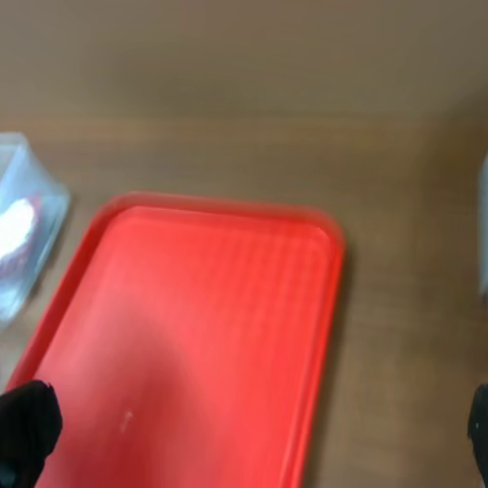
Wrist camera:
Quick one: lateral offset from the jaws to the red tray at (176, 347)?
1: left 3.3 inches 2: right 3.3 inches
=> 1
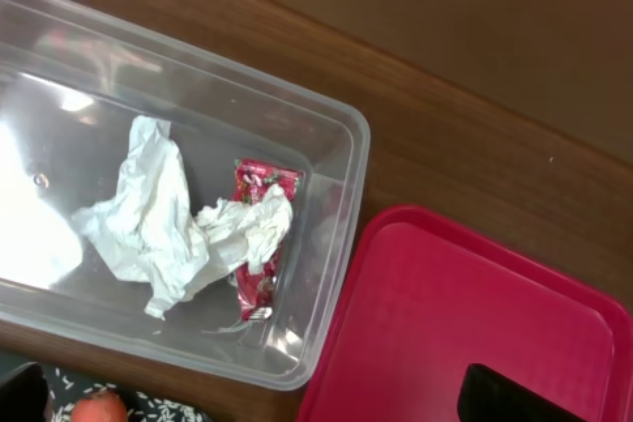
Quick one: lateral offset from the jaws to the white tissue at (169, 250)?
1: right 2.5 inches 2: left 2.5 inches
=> 2
